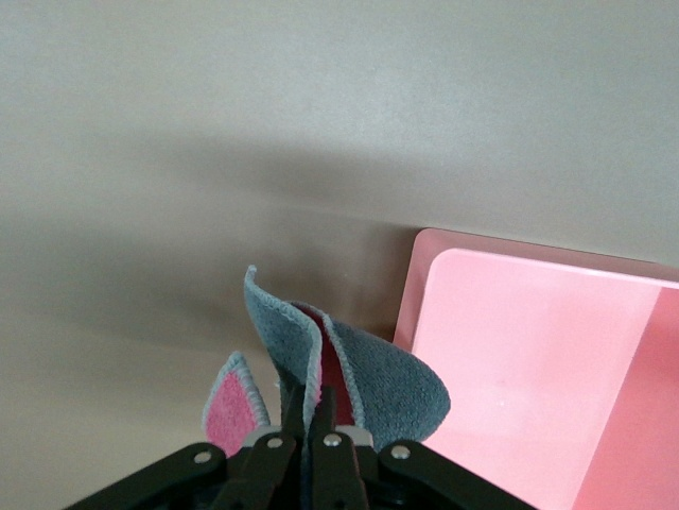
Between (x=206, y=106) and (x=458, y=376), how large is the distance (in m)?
0.317

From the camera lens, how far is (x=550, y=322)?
364 mm

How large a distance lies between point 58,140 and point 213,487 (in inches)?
12.84

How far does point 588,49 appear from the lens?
30.4 centimetres

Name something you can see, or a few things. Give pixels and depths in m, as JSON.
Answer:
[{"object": "cloth", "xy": [366, 375], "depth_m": 0.170}]

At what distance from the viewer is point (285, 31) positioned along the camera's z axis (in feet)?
0.987

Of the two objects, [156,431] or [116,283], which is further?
[156,431]

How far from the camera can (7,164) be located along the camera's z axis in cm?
32.7

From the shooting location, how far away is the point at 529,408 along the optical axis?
38.9cm

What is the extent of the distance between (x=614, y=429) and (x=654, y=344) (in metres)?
0.093

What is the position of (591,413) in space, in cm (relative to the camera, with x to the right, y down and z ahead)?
(24.0, 15.1, 39.2)

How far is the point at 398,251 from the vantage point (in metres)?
0.348

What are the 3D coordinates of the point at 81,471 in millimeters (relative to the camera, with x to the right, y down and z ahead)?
(-264, 217, 412)

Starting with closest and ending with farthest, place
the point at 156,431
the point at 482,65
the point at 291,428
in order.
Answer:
the point at 291,428
the point at 482,65
the point at 156,431

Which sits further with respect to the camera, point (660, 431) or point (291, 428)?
point (660, 431)

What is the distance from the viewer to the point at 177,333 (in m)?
0.370

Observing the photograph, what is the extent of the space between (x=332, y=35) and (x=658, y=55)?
0.801 feet

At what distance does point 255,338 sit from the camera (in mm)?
373
